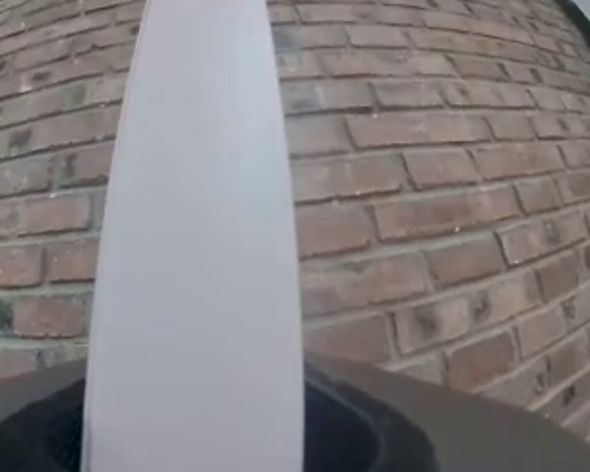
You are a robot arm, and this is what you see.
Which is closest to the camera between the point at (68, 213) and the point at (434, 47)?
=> The point at (68, 213), it seems.
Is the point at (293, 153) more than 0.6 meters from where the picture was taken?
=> No
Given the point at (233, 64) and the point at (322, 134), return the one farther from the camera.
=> The point at (322, 134), I'd say.
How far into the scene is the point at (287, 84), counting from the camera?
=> Maybe 0.36 meters.
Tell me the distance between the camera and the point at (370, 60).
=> The camera is 0.40 meters from the point at (370, 60).
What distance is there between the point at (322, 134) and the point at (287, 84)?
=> Just about 0.09 meters.
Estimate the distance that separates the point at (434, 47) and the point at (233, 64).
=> Looks like 0.51 meters.
